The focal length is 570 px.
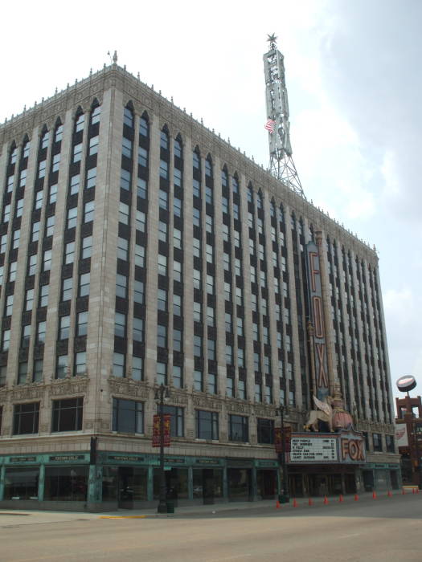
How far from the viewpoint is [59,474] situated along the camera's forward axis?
143ft

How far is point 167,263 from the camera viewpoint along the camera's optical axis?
178 ft

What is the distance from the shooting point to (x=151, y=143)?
56312 millimetres

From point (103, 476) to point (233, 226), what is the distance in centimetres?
3281

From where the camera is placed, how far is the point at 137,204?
52.8 metres

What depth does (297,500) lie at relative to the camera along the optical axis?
2120 inches

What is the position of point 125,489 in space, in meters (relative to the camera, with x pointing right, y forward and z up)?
(-6.61, 44.03, -16.17)

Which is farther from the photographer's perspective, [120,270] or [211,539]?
[120,270]

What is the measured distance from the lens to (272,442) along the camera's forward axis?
204ft

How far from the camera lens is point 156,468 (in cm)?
4684

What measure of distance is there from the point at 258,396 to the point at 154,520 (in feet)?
105

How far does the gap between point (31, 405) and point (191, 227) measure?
2318cm

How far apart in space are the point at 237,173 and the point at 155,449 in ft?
116

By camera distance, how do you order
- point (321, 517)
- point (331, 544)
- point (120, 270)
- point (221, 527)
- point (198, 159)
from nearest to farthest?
1. point (331, 544)
2. point (221, 527)
3. point (321, 517)
4. point (120, 270)
5. point (198, 159)

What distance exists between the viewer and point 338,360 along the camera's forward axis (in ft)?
259

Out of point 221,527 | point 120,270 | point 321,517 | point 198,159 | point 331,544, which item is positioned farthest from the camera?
point 198,159

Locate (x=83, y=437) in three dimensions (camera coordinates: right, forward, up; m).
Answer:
(-9.55, 42.72, -11.82)

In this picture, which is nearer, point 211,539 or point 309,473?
point 211,539

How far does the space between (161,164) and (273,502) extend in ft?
112

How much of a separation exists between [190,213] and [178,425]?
21.6 meters

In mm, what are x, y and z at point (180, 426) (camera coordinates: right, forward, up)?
(-2718, 50531, -12982)

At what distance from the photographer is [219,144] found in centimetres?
6631

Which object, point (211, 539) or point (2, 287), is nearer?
point (211, 539)
